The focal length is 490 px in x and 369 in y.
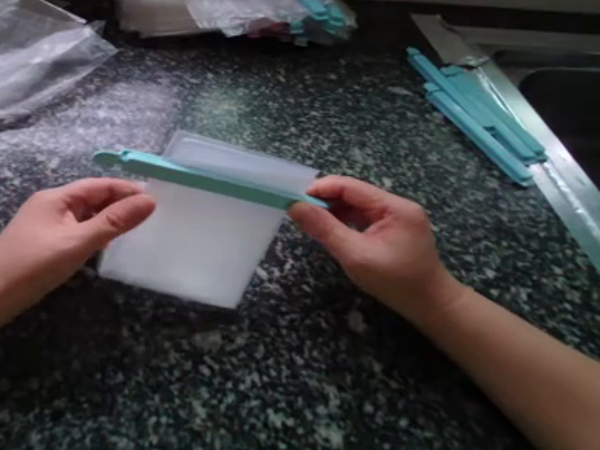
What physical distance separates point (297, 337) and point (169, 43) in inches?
14.40

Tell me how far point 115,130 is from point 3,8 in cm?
19.3

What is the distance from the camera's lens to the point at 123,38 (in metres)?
0.440

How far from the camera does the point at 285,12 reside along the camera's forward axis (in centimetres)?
44.2

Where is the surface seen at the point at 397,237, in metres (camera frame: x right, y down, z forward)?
(0.051, 0.006, 0.309)

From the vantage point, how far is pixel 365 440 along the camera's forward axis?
0.337m

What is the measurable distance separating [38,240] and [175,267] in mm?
93

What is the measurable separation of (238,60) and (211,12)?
71 millimetres

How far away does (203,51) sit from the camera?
1.512ft

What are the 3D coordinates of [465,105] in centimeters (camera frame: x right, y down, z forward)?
(15.8, -15.7, 51.3)

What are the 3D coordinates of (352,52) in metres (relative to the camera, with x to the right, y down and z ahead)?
(0.063, -0.249, 0.529)

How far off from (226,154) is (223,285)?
0.117 m

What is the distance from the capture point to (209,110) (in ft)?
1.387

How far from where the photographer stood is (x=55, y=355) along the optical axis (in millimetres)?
294

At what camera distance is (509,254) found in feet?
1.453

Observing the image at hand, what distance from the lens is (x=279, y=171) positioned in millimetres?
290

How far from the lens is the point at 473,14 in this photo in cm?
62.9
